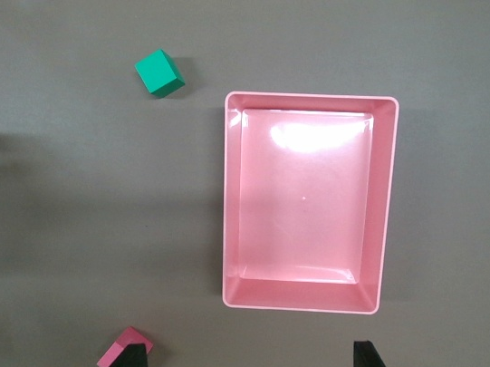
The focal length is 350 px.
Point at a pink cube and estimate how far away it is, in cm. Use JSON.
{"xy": [131, 336], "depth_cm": 65.3}
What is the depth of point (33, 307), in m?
0.67
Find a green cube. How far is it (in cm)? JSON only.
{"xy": [158, 73], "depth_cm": 52.6}
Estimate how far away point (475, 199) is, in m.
0.59
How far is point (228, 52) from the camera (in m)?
0.56
